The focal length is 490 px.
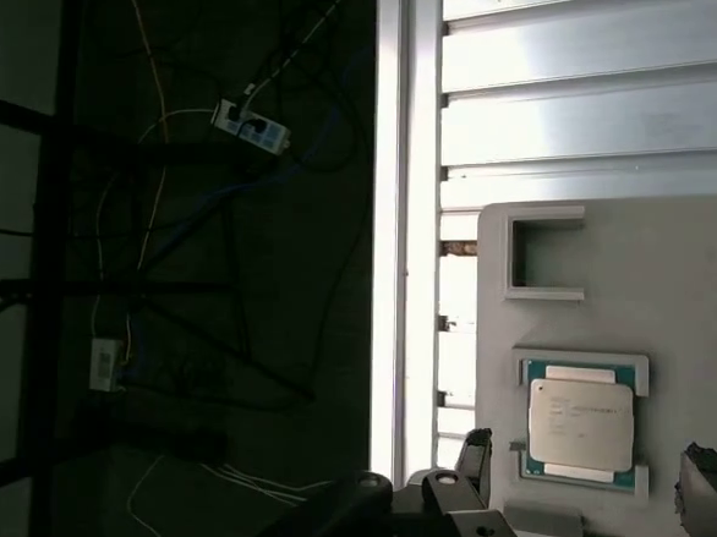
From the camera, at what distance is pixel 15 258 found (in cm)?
119.9

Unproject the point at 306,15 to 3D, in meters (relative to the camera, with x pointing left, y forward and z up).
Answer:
(0.121, 1.124, 0.588)

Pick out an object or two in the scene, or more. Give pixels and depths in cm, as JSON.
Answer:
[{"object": "cpu", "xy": [578, 423], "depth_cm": 19.5}]

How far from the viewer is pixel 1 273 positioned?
1170 mm

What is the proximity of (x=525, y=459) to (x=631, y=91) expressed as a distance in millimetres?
164

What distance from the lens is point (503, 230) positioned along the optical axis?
212mm

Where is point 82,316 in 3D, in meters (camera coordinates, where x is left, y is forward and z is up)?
(0.769, 1.357, -0.133)

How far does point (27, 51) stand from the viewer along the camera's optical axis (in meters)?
1.203

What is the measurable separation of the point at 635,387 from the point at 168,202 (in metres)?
1.246

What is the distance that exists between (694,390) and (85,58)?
1.651 metres

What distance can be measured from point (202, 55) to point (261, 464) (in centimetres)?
101.7

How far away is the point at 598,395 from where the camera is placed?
0.631 ft

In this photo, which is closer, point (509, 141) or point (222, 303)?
point (509, 141)

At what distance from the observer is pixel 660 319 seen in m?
0.191

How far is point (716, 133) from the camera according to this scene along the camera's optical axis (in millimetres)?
194

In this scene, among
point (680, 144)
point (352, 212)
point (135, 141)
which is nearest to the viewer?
point (680, 144)

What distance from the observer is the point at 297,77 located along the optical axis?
44.29 inches

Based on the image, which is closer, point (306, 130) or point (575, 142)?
point (575, 142)
